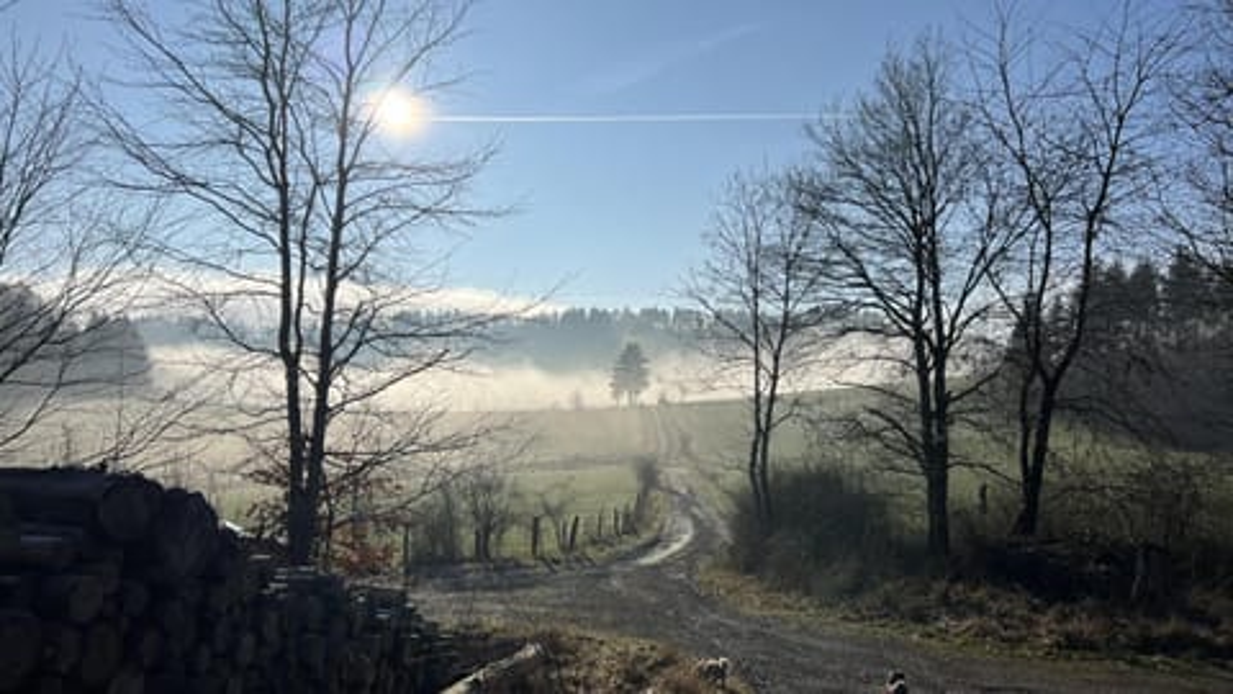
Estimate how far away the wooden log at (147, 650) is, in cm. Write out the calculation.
Edges: (147, 626), (147, 669)
True size ≈ 25.1 cm
Size in the image = 669 - 626 = 43 px
Focal length ≈ 990 px
Depth = focal length × true size / size in the image = 990 × 25.1 / 43 = 577.9 cm
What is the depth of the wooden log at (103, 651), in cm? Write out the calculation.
Edges: (106, 624), (95, 686)
True size ≈ 34.6 cm
Size in the image = √((106 - 95)² + (686 - 624)²) = 63 px
Depth = focal length × true size / size in the image = 990 × 34.6 / 63 = 543.7 cm
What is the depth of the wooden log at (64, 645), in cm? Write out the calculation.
Edges: (61, 624), (61, 674)
True size ≈ 26.1 cm
Size in the image = 674 - 624 = 50 px
Depth = focal length × true size / size in the image = 990 × 26.1 / 50 = 516.8 cm
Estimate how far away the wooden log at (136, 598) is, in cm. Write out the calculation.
Edges: (133, 580), (133, 617)
True size ≈ 20.7 cm
Size in the image = 617 - 580 = 37 px
Depth = focal length × true size / size in the image = 990 × 20.7 / 37 = 553.9 cm
